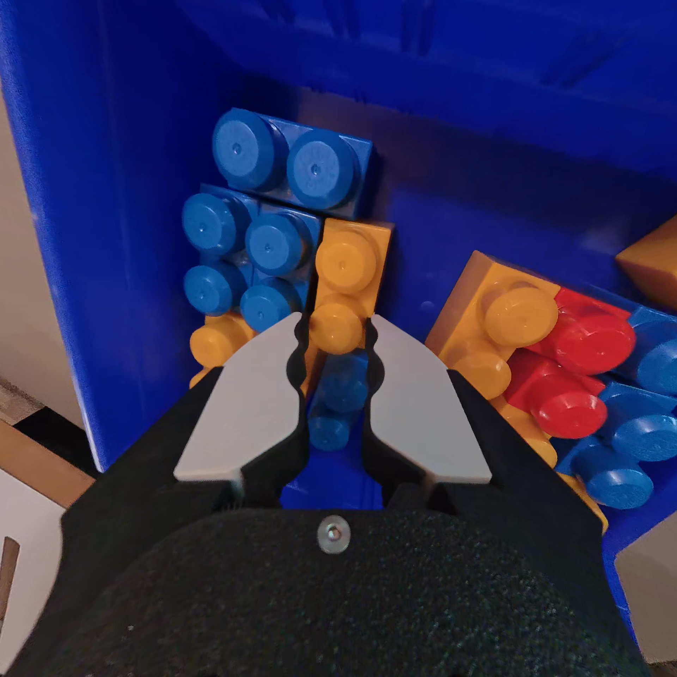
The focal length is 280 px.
- depth at the red block at pixel (571, 352): 0.12 m
- camera-to-point (77, 24) distance: 0.08 m
- the two-stud yellow block at pixel (348, 279) z-depth: 0.12 m
- point (640, 639) depth (from camera): 0.27 m
- far object point (443, 146) vs point (25, 208): point (25, 208)
- distance camera to point (604, 451): 0.15 m
